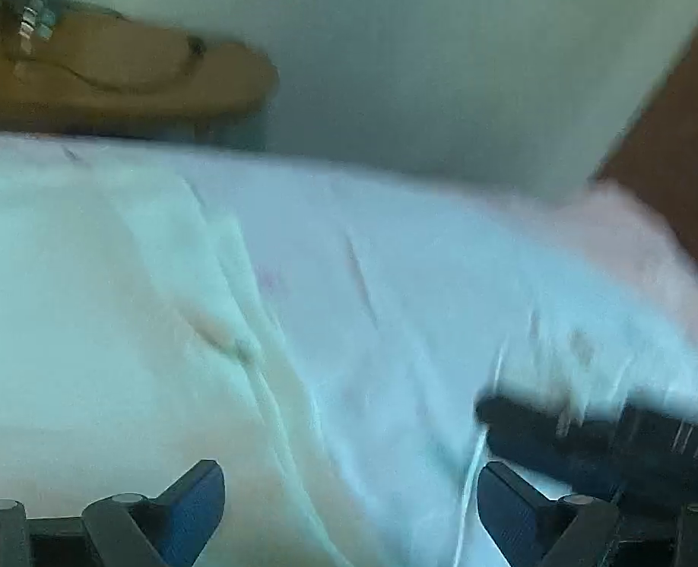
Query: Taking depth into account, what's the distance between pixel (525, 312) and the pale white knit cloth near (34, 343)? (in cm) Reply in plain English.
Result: Pixel (525, 312) and the pale white knit cloth near (34, 343) are 37.8cm apart.
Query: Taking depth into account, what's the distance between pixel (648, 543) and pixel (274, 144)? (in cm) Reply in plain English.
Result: Pixel (648, 543) and pixel (274, 144) are 123.0cm apart.
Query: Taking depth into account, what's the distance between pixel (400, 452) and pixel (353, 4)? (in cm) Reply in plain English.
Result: Pixel (400, 452) and pixel (353, 4) are 103.9cm apart.
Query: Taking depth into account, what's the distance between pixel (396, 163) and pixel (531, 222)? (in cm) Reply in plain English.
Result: Pixel (396, 163) and pixel (531, 222) are 81.3cm apart.
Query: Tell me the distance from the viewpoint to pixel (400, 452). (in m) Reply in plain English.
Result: The camera sees pixel (400, 452) at a depth of 0.281m.
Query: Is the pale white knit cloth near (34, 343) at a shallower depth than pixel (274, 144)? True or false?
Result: true
